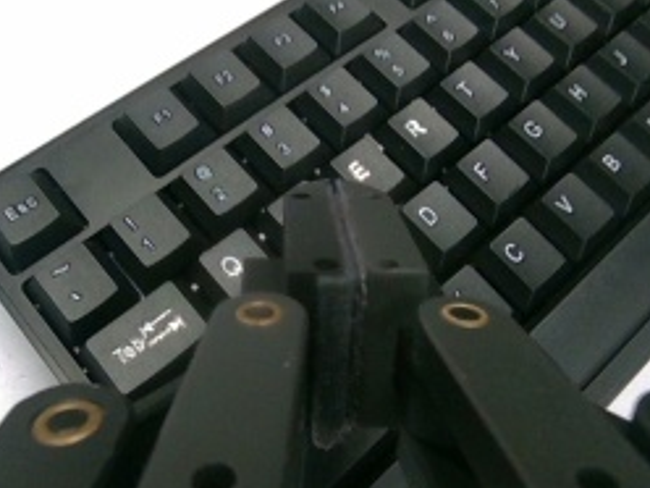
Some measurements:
> Rotating the image by a half turn, which half holds the keyboard seen at (585, 116), right or left?
1. left 2. right
1
> If the keyboard seen at (585, 116) is the target, which direction of camera turn would correct the aim, right or left?
1. left 2. right
2
